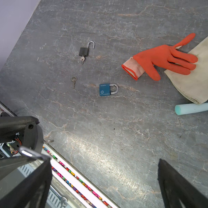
### What's the depth of the orange glove seen at (161, 57) in this frame?
33.2 cm

### What is the depth value of the worktop seen at (116, 135)?
36.3 cm

### For this image, determine the depth of the point at (51, 61).
47.2 cm

### From the viewpoint of this shot, is the loose key seen at (74, 79) under 20 cm away?
no

